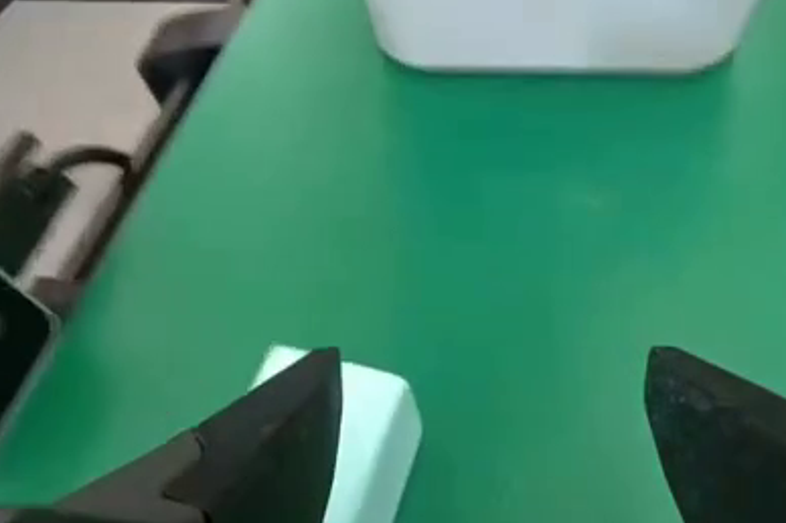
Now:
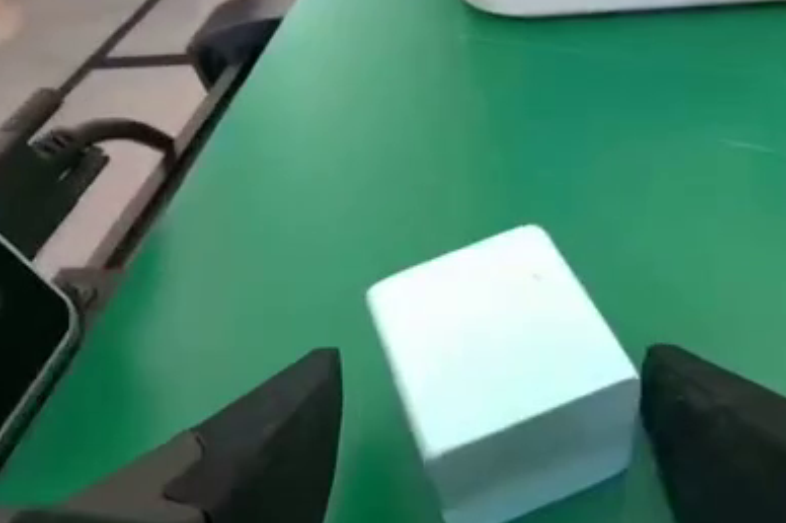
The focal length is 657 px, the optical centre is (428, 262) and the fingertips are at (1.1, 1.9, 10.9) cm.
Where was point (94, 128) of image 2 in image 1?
[62, 159]
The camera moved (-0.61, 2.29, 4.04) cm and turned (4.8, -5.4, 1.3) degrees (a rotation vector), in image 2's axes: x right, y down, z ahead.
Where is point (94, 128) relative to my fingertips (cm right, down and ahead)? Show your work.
Same point in image 1: (62, 159)
Lens distortion: small
With the camera's turn undone = (62, 159) rotated by (-4.8, 5.4, -1.3) degrees = (141, 225)
Parallax in y = 225 - 128 = 97 px
Pixels from centre = 225 - 262 = -37 px
Depth = (focal length × move down - pixels from centre × move ahead) / parallax = (657 × 2.29 - (-37) × 4.04) / 97 = (1504.53 - (-149.48)) / 97 = 1654.01 / 97 = 17.1 cm
Right of the camera = (x - centre x) × depth / focal length = (94 - 428) × 17.1 / 657 = -8.7 cm
Down from the camera = (y - centre y) × depth / focal length = (128 - 262) × 17.1 / 657 = -3.5 cm
Offset = (right, down, depth) - fingertips = (-8.7, -3.5, 17.1) - (1.1, 1.9, 10.9) = (-9.8, -5.4, 6.2) cm
Would the fingertips close on that exact spot? no
